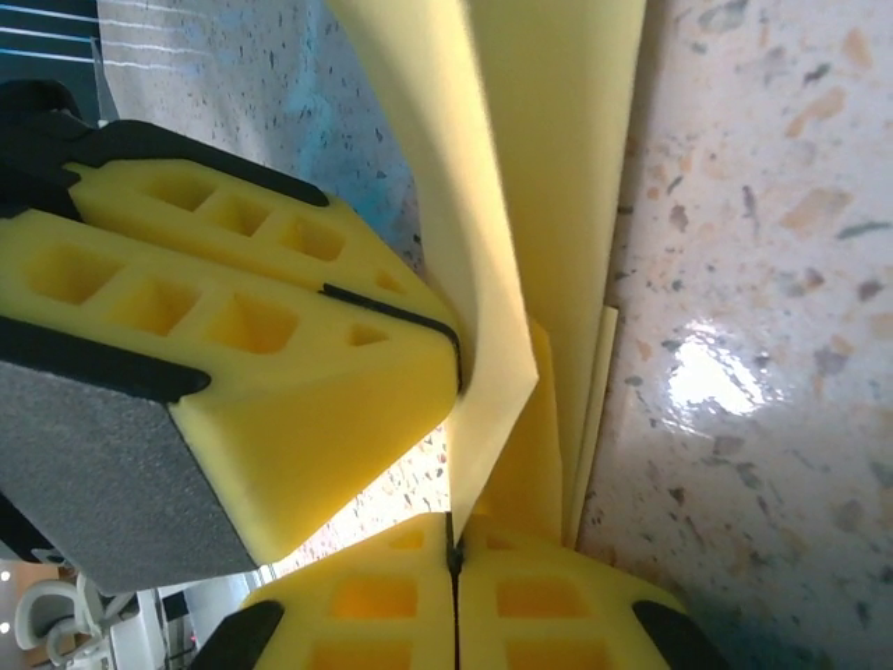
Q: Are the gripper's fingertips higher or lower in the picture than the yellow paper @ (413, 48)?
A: Lower
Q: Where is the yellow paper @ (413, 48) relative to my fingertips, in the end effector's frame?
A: Left: 6 millimetres / up: 75 millimetres / forward: 13 millimetres
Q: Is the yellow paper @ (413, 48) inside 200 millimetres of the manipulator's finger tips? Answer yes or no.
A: Yes
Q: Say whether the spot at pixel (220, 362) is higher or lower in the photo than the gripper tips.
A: Higher
